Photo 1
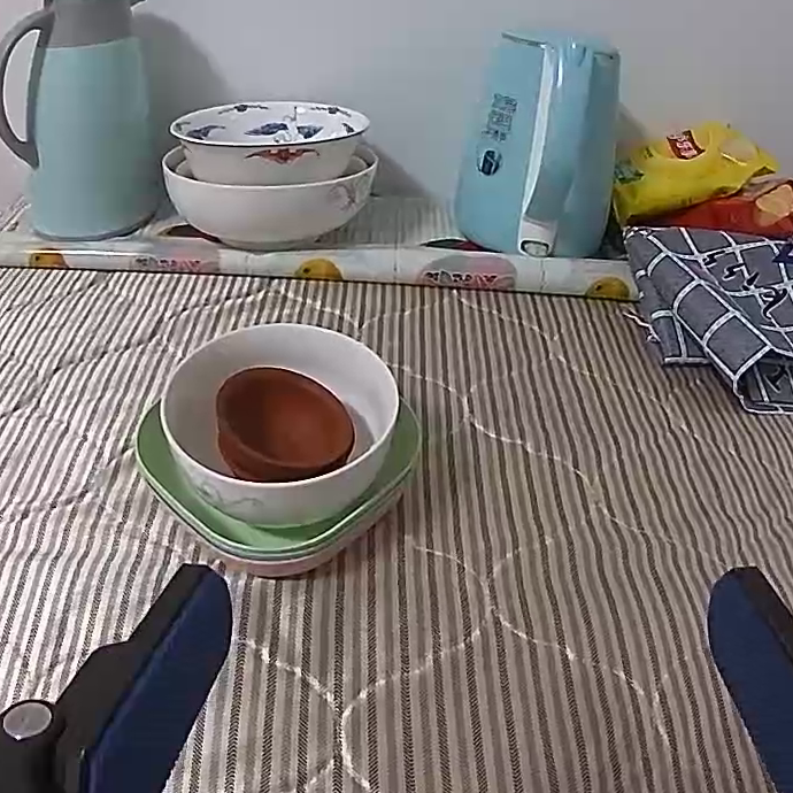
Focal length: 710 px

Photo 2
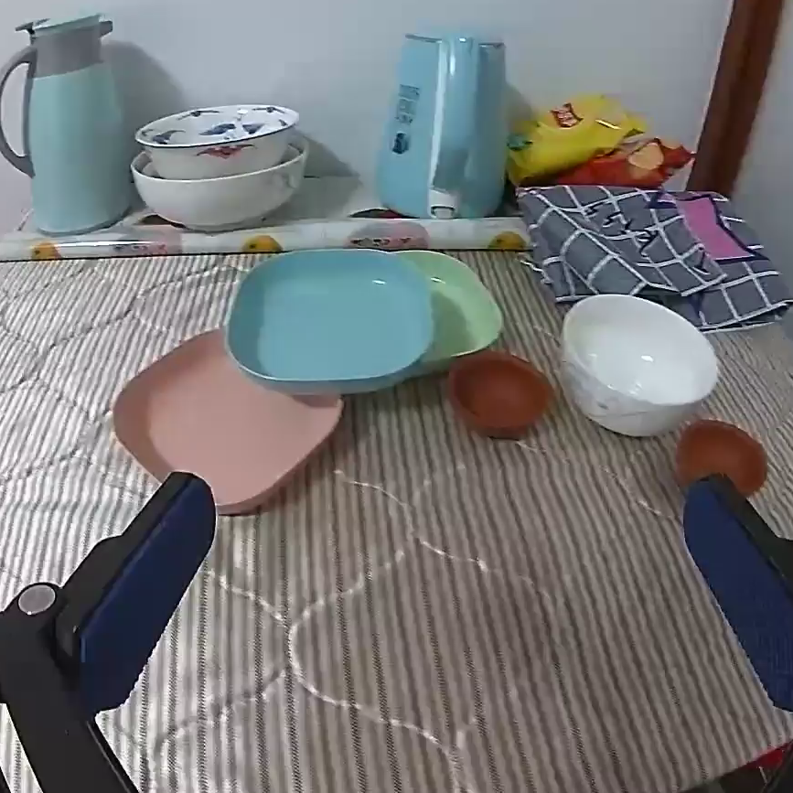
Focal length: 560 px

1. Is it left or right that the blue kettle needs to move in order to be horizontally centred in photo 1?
Left.
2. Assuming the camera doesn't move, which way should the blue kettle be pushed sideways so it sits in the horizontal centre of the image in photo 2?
Right.
